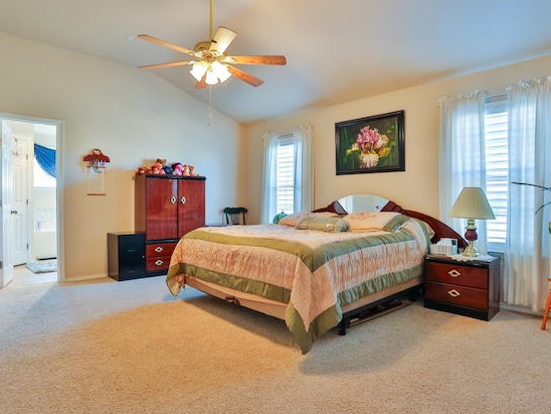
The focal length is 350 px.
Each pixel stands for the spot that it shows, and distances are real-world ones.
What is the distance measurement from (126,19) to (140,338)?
11.2 feet

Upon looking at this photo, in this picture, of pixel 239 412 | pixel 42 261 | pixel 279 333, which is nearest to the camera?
pixel 239 412

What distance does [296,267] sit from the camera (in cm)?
255

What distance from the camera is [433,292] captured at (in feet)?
11.3

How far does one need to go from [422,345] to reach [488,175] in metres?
2.02

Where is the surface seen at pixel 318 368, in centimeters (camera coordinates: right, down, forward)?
(28, 106, 225)

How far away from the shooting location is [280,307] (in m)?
2.75

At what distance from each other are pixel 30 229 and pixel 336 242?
20.0ft

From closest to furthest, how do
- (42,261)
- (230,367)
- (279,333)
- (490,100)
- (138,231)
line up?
(230,367)
(279,333)
(490,100)
(138,231)
(42,261)

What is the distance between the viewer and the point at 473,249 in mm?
3340

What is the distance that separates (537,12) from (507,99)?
853 millimetres

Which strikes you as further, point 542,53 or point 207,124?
point 207,124

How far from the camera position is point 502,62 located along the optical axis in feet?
11.3

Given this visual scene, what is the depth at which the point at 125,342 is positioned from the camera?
8.93 ft

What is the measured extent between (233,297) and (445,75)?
11.0 ft

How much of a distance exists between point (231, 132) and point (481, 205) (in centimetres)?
451

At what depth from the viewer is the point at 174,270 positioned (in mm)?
3840

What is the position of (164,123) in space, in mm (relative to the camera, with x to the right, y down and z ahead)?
(-1786, -1346, 5690)

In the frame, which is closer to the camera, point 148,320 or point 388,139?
point 148,320

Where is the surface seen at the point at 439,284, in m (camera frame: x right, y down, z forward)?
(1.66, 0.78, 3.40)

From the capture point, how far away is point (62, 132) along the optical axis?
15.7 ft

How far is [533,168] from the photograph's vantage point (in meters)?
3.20

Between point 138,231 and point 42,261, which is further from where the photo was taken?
point 42,261
